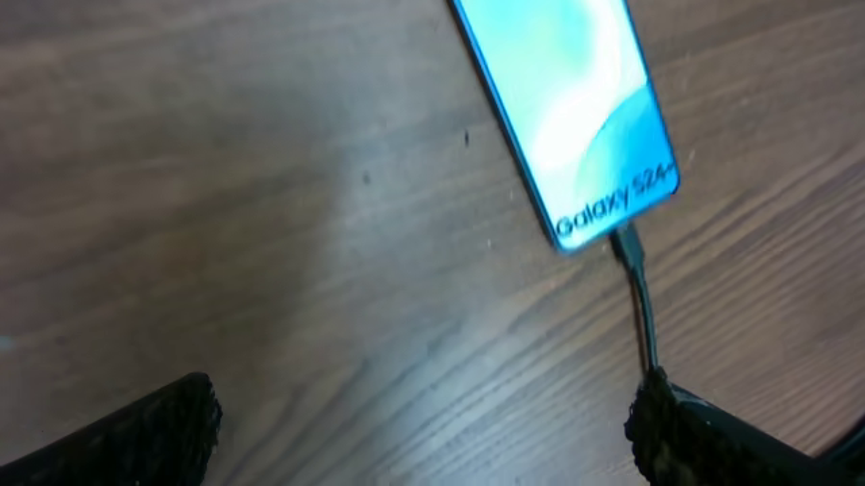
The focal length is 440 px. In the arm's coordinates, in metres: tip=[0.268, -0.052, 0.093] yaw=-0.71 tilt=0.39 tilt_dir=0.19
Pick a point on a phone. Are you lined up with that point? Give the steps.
Phone: pixel (554, 46)
Where the gripper would land: (373, 285)
Error right in the image ≈ 0.077 m
Error up in the image ≈ 0.105 m
Image right, in the arm's axes = (cos(yaw), sin(yaw)) = (cos(-0.71), sin(-0.71)) = (0.758, -0.652)
Image up, in the arm's axes = (-sin(yaw), cos(yaw)) = (0.652, 0.758)
Move = error right × image right + error up × image up = 0.077 × (0.758, -0.652) + 0.105 × (0.652, 0.758) = (0.127, 0.029) m
Goal = tip + move = (0.268, -0.052) + (0.127, 0.029) = (0.395, -0.023) m
Length of the move = √(0.127² + 0.029²) = 0.130 m
Lined up (within 0.02 m)? 0.130 ≥ 0.02, so no
